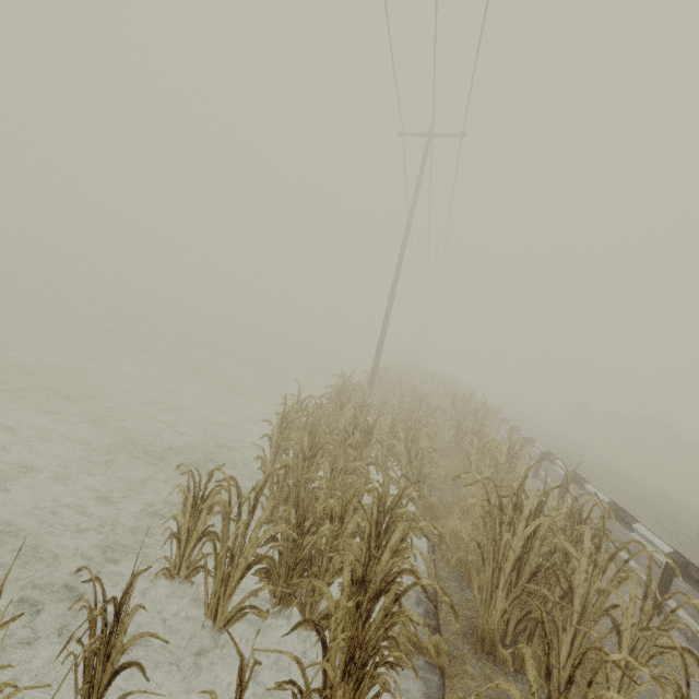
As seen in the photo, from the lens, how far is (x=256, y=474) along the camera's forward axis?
6.94 m

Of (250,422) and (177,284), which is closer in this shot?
(250,422)

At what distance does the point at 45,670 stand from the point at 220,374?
12.1 m

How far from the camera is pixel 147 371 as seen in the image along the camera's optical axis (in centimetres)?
1177

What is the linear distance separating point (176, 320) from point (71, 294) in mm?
7100

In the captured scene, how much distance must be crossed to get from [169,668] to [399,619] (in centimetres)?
218

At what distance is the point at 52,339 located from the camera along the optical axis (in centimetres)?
1238

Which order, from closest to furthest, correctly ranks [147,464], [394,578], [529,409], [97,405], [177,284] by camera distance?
[394,578] → [147,464] → [97,405] → [529,409] → [177,284]

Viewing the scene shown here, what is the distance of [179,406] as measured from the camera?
9.39m

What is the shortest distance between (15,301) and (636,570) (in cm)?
2388

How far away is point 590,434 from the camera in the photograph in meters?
30.6

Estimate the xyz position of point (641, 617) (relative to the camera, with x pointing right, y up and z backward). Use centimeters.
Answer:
(278, -255, -333)

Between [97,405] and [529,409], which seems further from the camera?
[529,409]

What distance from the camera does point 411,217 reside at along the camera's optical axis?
1489cm

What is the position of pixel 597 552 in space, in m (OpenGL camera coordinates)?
(2.55, -2.08, -3.58)

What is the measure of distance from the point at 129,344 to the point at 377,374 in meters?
11.0

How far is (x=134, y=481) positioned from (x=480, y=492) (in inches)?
245

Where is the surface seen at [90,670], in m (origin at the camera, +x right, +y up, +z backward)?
(-1.74, -2.15, -2.34)

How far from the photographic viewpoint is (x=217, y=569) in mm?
3303

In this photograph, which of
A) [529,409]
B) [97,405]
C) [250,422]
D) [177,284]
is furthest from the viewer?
[177,284]

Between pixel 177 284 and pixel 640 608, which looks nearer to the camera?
pixel 640 608
